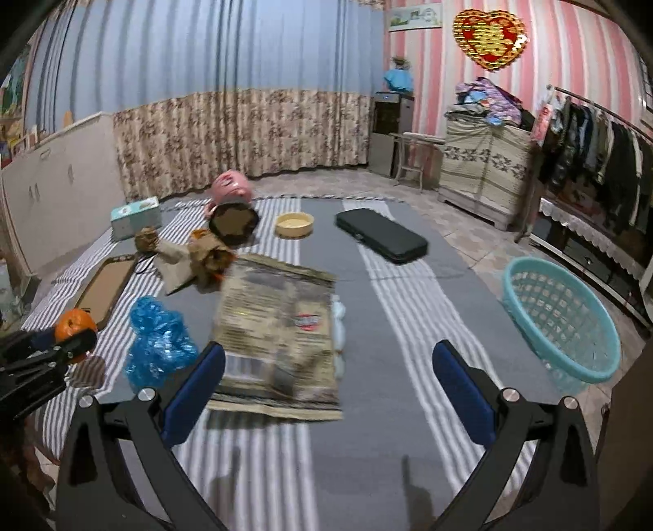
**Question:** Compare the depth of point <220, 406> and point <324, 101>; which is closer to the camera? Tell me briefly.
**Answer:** Of point <220, 406> and point <324, 101>, nearest the camera position is point <220, 406>.

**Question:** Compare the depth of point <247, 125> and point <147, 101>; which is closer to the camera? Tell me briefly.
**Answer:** Of point <247, 125> and point <147, 101>, nearest the camera position is point <147, 101>.

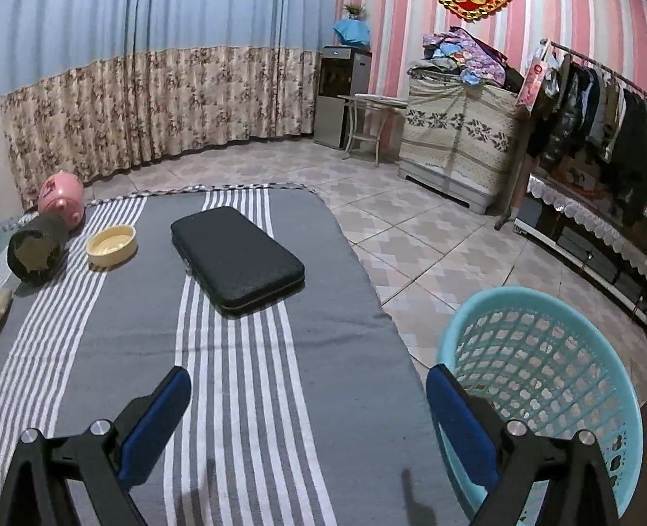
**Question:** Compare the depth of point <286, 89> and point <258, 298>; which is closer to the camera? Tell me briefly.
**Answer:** Of point <286, 89> and point <258, 298>, nearest the camera position is point <258, 298>.

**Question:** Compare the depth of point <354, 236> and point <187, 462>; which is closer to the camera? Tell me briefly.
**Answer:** Of point <354, 236> and point <187, 462>, nearest the camera position is point <187, 462>.

